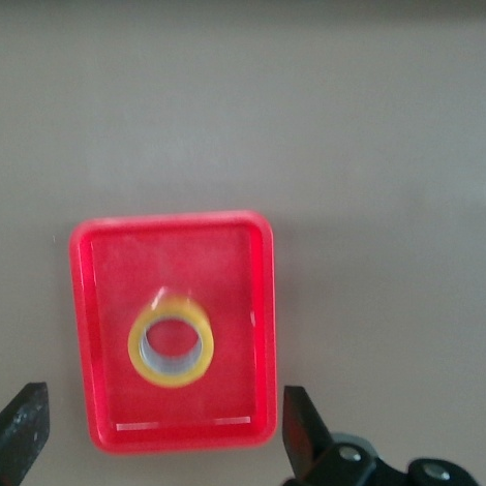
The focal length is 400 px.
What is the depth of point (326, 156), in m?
0.537
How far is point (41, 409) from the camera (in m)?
0.146
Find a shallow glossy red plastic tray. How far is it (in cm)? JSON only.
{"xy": [212, 259], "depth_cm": 55.3}
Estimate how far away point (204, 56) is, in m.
0.516
